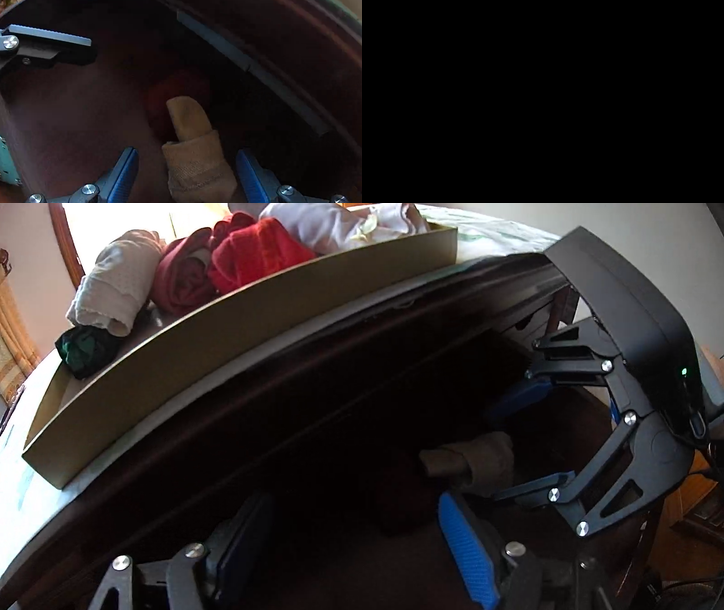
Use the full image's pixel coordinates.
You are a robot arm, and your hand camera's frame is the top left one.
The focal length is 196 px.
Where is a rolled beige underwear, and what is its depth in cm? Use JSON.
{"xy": [199, 161], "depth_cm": 13.2}
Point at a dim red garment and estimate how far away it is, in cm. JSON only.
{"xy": [180, 88], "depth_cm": 17.4}
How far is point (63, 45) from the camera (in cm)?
8.3
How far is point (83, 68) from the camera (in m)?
0.224
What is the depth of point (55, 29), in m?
0.256
